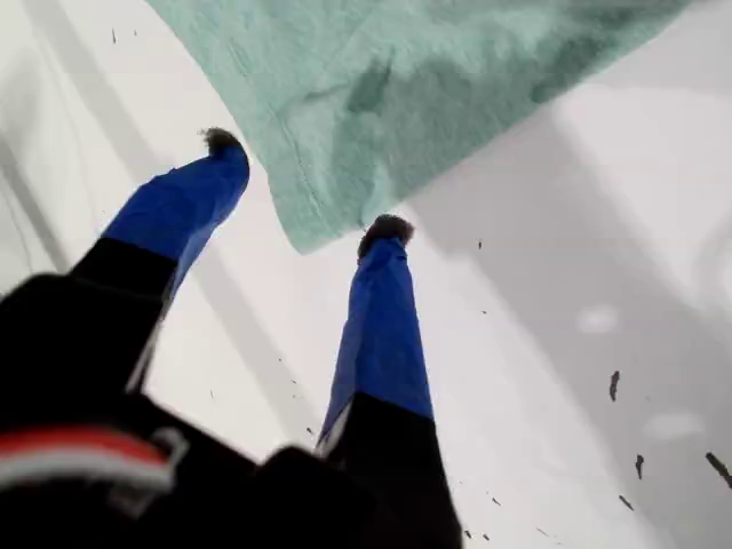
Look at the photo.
Of the two, point (682, 397) and point (567, 458), the farther is point (567, 458).
From where the picture was taken, point (658, 373) is about 183mm away.
Seen from the camera, point (535, 485) lies at a depth of 226mm.
In camera coordinates, point (644, 339) has a depth of 180mm.
Seen from the camera, point (682, 217) lies at a depth of 161mm.
The straight-line distance between point (644, 339) and point (535, 485) is 81mm.
The estimated depth of point (713, 275) from the camera is 163mm.
